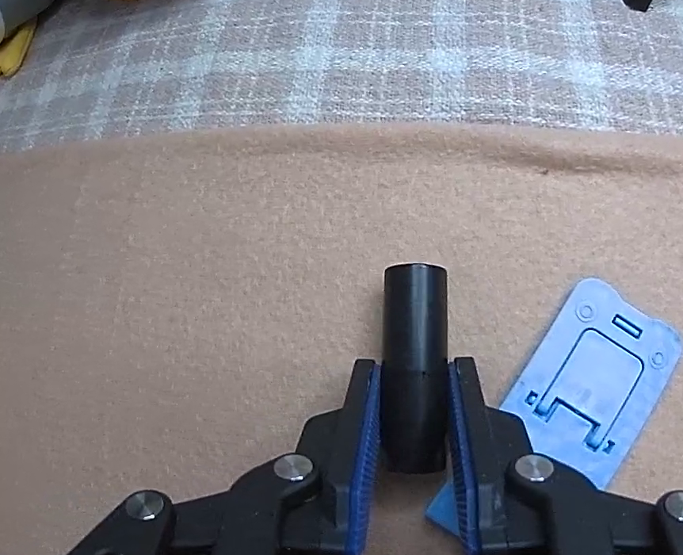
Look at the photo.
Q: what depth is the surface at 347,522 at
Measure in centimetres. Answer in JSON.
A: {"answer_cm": 7.3}
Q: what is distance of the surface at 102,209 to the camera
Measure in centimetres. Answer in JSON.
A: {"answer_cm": 17.0}
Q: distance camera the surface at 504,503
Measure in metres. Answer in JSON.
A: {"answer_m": 0.072}
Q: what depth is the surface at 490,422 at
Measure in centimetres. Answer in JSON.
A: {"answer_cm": 9.3}
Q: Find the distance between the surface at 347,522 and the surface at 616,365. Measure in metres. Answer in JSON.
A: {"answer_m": 0.082}
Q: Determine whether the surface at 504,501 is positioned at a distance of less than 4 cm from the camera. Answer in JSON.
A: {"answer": false}
